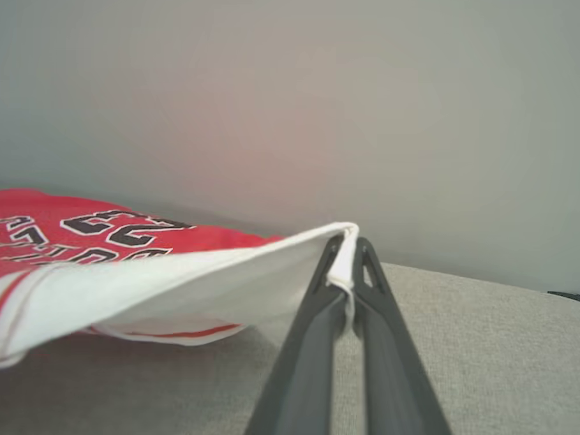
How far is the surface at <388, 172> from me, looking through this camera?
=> 0.344 meters from the camera.
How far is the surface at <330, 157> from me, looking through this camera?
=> 0.357 meters from the camera.
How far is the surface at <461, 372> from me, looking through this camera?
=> 0.193 meters from the camera.
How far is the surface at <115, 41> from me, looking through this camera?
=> 0.346 meters from the camera.
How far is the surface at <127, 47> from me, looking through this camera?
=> 0.347 meters from the camera.
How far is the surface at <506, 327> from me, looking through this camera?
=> 0.219 meters from the camera.
